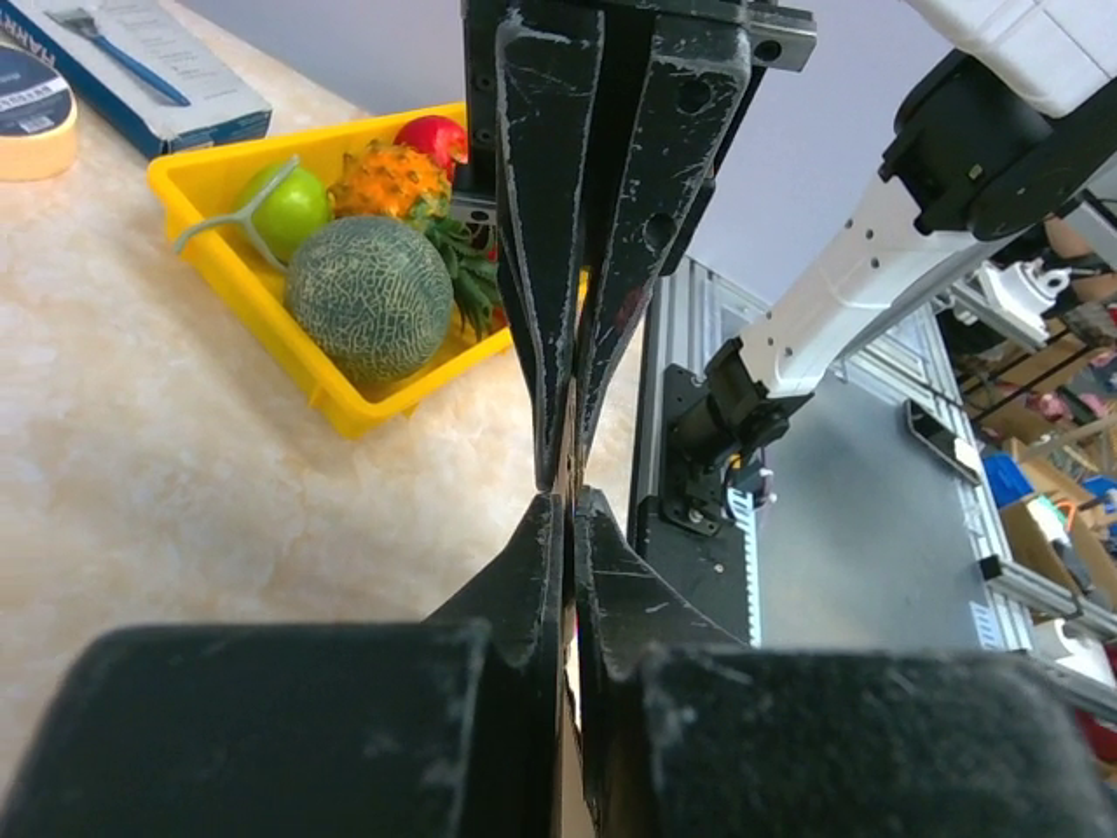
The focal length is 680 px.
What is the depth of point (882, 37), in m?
0.666
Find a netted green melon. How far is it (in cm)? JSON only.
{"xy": [370, 292], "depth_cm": 44.7}
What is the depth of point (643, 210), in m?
0.163
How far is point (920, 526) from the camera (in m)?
0.848
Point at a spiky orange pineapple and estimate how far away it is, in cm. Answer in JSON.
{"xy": [393, 182], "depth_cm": 53.7}
